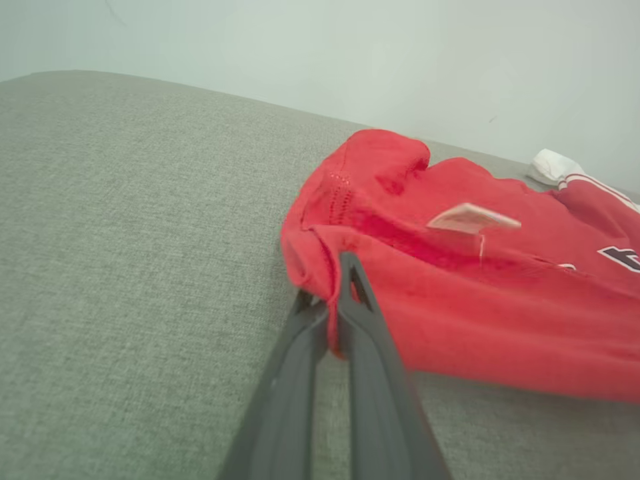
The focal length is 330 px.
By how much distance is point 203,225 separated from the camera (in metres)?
0.18

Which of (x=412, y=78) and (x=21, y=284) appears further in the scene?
(x=412, y=78)

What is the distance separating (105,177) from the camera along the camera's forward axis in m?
0.20

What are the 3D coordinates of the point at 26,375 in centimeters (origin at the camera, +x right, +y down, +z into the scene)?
(-10.5, 4.8, 11.1)

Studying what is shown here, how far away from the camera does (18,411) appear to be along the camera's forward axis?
10.3 centimetres

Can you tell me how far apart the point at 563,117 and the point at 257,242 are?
1.907 feet

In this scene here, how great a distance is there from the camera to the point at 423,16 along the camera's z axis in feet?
1.47

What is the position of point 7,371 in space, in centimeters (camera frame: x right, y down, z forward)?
(-11.2, 4.7, 11.0)

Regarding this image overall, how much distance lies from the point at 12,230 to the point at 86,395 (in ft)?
0.33

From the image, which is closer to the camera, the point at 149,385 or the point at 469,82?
the point at 149,385

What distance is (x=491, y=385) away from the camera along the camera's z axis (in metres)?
0.14

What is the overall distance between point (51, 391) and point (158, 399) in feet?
0.12

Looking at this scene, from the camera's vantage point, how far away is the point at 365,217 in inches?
6.58

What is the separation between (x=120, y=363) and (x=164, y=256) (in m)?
0.05

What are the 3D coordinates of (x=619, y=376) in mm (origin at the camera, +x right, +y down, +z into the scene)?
(126, 57, 124)

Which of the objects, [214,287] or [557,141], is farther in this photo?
[557,141]

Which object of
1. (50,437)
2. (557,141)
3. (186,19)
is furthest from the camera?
(557,141)

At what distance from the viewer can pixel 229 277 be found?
0.504ft

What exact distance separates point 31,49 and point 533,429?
74.6 cm

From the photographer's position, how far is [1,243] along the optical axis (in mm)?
148

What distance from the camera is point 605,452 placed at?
0.12 meters

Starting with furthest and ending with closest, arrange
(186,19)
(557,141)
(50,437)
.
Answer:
(557,141) > (186,19) > (50,437)

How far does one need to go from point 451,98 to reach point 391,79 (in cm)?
10.1
